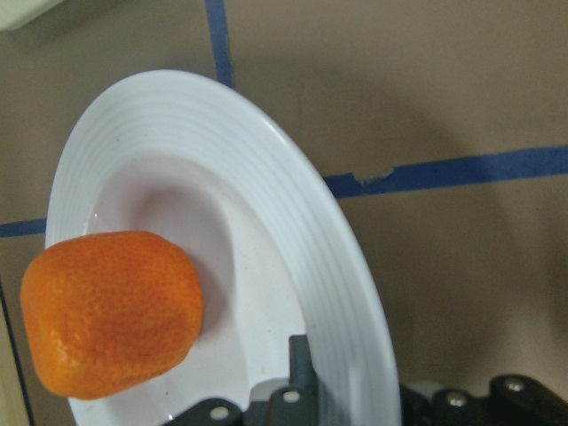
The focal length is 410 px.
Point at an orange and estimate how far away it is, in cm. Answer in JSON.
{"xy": [113, 301], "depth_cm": 14.9}
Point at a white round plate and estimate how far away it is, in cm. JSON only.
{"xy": [170, 155], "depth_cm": 15.9}
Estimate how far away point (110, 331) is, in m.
0.144
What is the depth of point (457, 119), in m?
0.149
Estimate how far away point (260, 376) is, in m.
0.176
